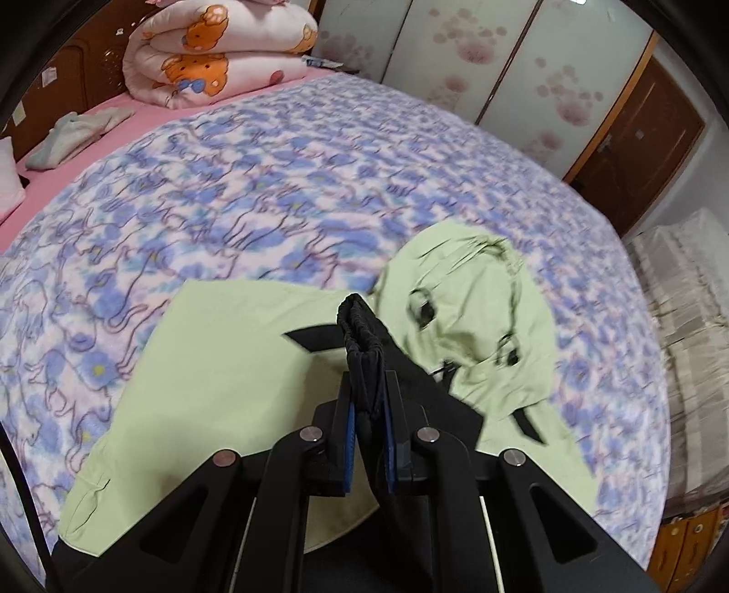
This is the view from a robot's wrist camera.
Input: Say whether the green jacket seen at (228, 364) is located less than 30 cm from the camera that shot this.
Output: yes
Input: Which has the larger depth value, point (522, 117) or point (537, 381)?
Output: point (522, 117)
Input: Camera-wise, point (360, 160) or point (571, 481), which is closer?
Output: point (571, 481)
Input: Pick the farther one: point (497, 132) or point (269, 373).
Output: point (497, 132)
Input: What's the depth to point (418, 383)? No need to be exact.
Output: 14 cm
